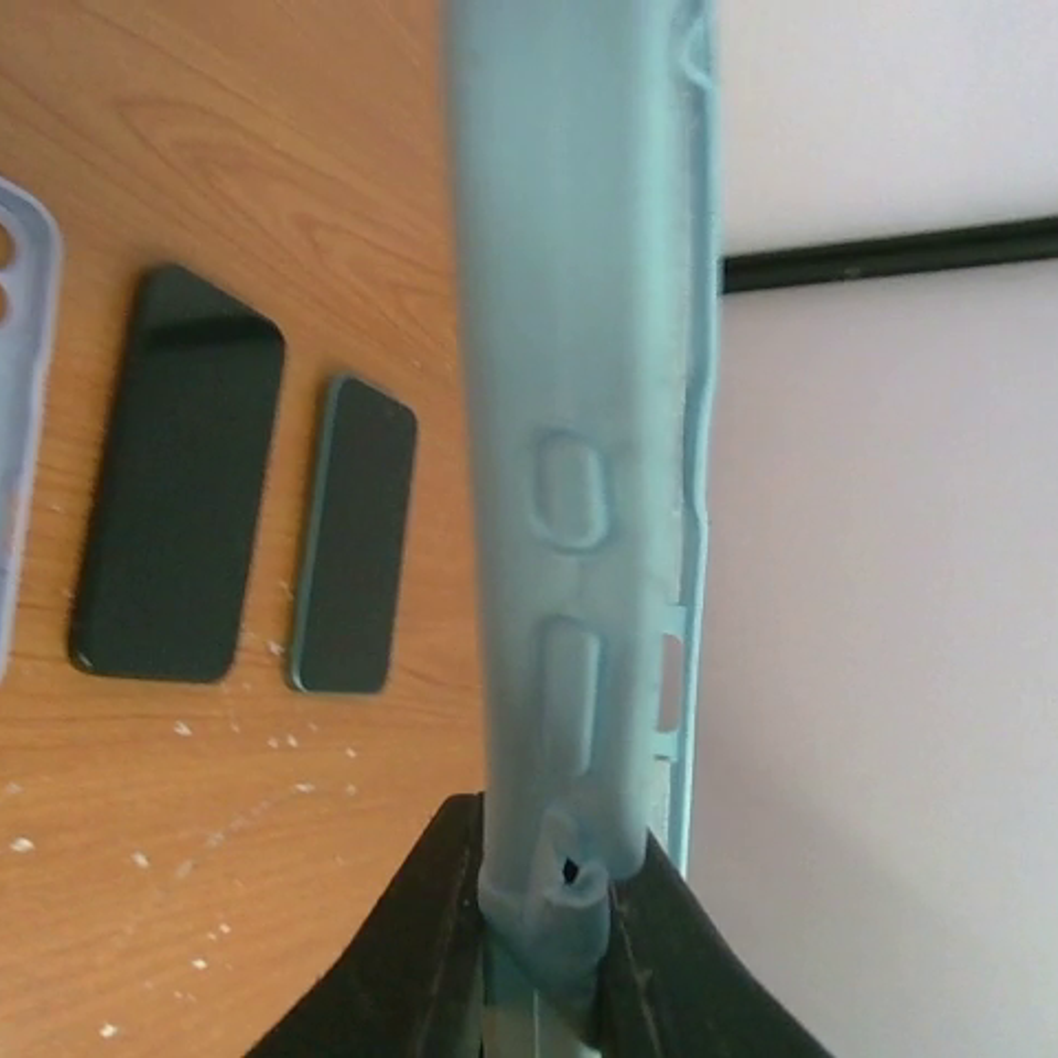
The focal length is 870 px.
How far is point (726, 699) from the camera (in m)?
0.82
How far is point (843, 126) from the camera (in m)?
0.63
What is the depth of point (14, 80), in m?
0.26
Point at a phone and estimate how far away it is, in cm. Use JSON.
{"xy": [157, 616], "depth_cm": 30.4}
